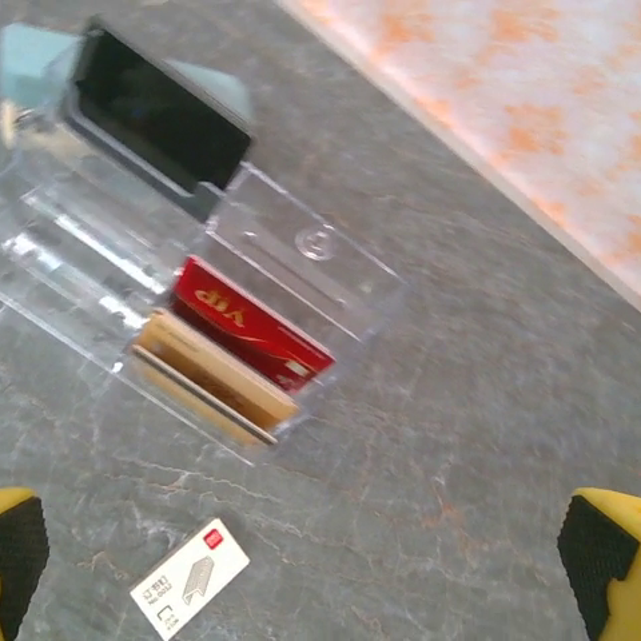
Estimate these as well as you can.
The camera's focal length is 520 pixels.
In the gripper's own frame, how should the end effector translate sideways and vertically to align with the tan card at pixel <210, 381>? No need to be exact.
5 centimetres to the left / 7 centimetres down
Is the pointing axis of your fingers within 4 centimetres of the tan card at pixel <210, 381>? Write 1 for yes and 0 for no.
0
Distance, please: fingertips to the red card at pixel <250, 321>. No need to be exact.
~18 centimetres
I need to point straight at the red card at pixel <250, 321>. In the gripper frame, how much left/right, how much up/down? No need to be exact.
3 centimetres to the left / 5 centimetres down
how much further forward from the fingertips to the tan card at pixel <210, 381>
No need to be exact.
~16 centimetres
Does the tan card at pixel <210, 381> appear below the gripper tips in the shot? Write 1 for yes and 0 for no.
0
